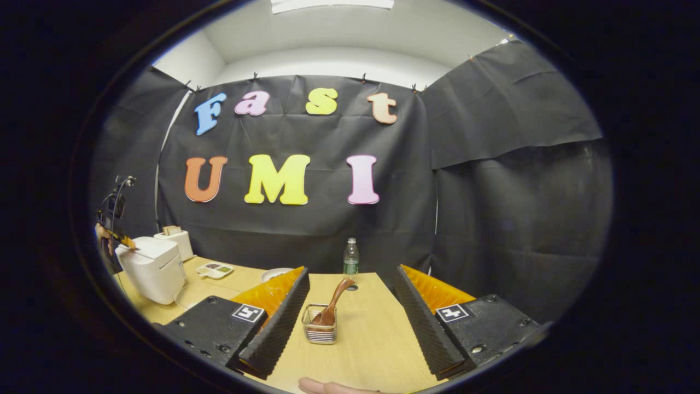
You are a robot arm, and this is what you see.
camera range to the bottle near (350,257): 66 centimetres
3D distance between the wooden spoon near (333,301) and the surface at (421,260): 79 centimetres
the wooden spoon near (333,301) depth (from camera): 35 centimetres
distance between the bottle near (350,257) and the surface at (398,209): 46 centimetres
